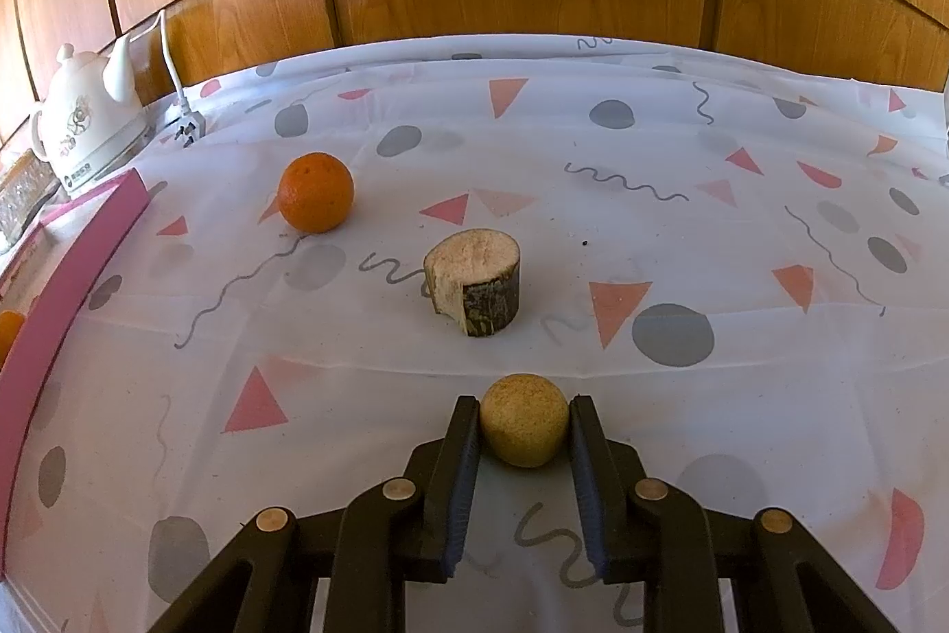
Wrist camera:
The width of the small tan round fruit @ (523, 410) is 23 millimeters.
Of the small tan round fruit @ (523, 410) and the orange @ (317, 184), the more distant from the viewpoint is the orange.
